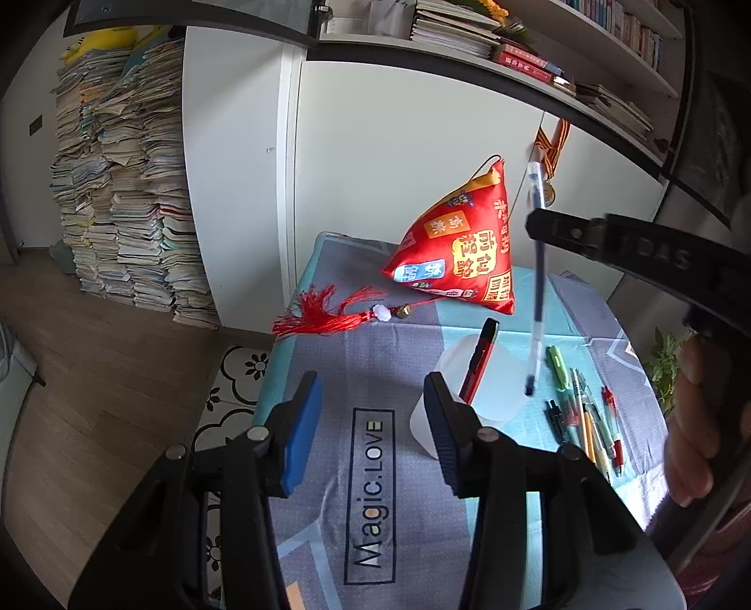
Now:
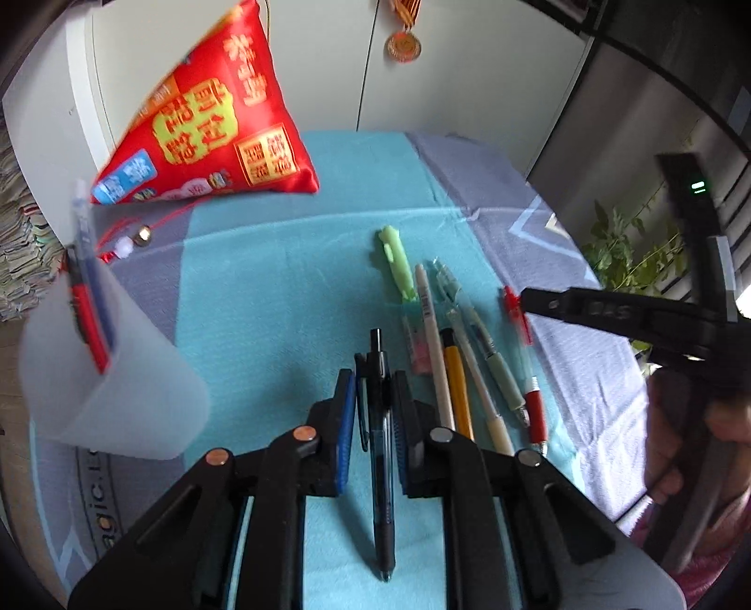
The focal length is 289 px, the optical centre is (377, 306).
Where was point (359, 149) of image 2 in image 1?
[524, 284]
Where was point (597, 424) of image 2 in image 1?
[646, 466]
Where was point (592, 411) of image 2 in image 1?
[644, 458]
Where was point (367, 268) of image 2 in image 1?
[544, 368]
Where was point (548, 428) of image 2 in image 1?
[624, 460]
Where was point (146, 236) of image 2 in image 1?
[407, 312]
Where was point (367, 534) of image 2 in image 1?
hidden
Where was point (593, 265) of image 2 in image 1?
[650, 378]
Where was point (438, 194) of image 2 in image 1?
[571, 326]
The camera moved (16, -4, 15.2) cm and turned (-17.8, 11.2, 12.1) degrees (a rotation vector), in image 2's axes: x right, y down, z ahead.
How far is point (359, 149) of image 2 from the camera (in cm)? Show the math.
Match in image 1: (524, 284)
Lens distortion: too large to triangulate
Depth ≈ 30.5 cm
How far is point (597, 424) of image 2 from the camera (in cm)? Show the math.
Match in image 1: (646, 466)
Lens distortion: too large to triangulate
Depth ≈ 17.0 cm
